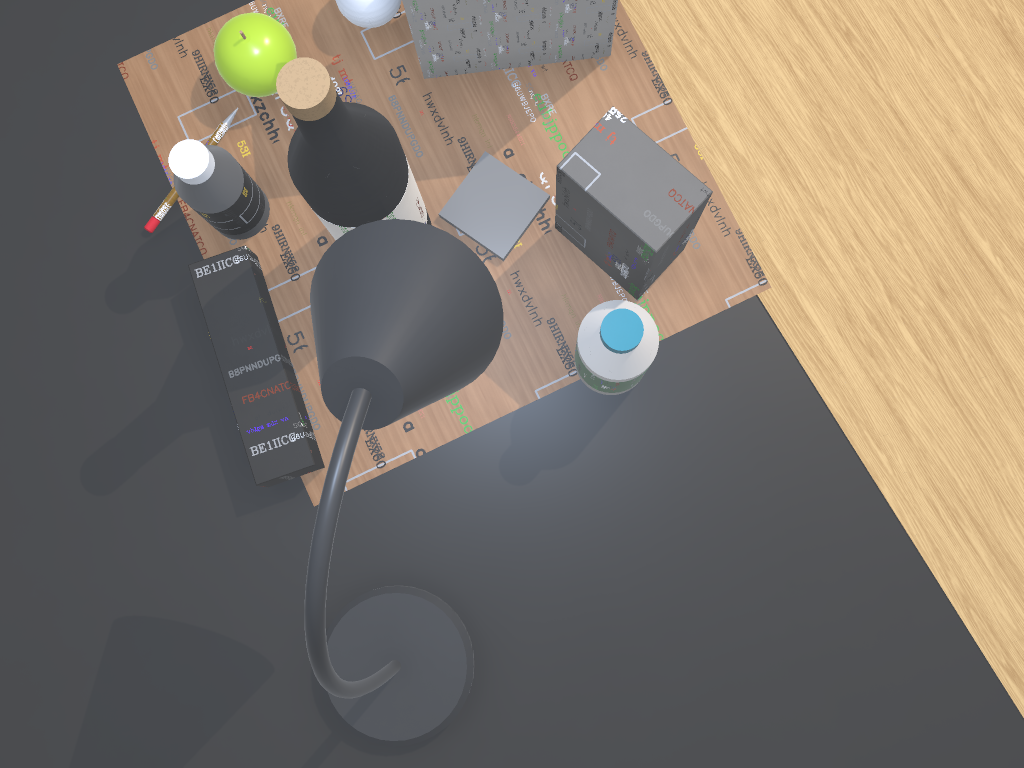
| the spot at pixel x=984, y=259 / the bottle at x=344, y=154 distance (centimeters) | 129.8 |
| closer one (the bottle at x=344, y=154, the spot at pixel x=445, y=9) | bottle at x=344, y=154 |
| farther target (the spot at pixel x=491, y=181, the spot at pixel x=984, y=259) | spot at pixel x=984, y=259 |
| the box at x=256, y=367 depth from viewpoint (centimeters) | 81.3 |
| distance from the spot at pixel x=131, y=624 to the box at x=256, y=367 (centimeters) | 23.3 |
